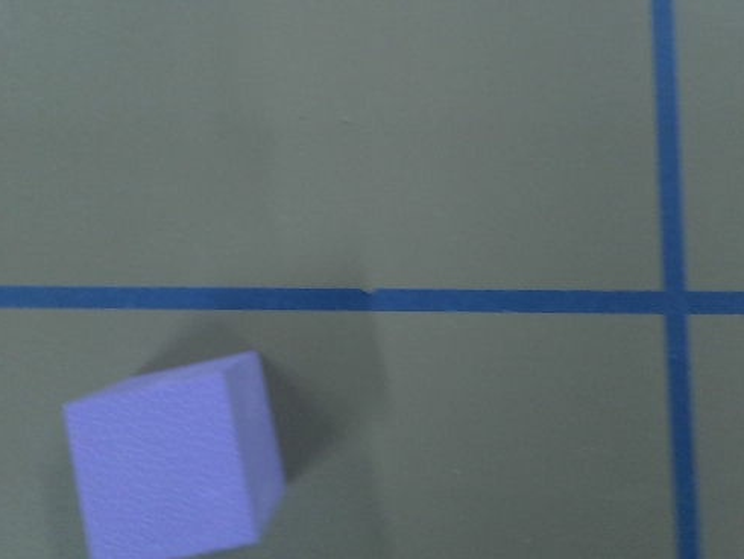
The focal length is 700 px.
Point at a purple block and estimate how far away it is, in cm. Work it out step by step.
Location: (173, 448)
Opposite edges: (78, 482), (276, 442)
Apparent size = √((276 - 78)² + (482 - 442)²) = 202 px
True size ≈ 7.9 cm
Distance = focal length · true size / apparent size = 700 · 7.9 / 202 = 27.4 cm
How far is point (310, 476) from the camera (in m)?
0.312
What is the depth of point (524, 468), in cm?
30.6
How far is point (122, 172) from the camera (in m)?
0.326
